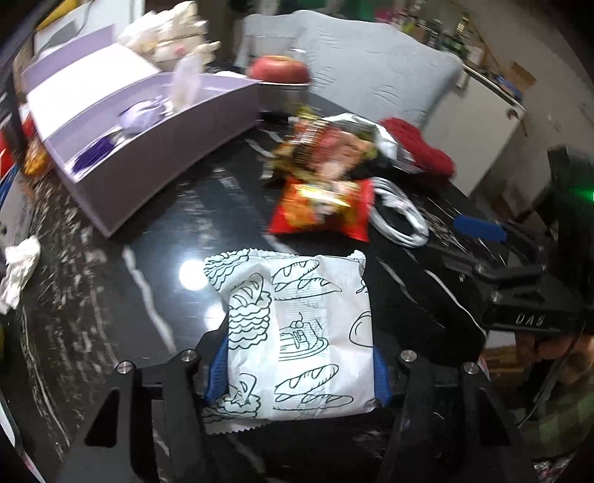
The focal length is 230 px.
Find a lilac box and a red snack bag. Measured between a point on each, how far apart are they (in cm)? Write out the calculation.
Lilac box: at (122, 181), depth ≈ 13.0 cm
Red snack bag: at (339, 205), depth ≈ 14.1 cm
Gap across the image ≈ 16.0 cm
Depth gap = 14.1 − 13.0 = 1.1 cm
Total distance = √(gap across the image² + depth gap²) = √(16.0² + 1.1²) = 16.0 cm
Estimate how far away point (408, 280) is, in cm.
15.7
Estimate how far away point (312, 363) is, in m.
0.08
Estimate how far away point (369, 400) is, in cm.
7.5
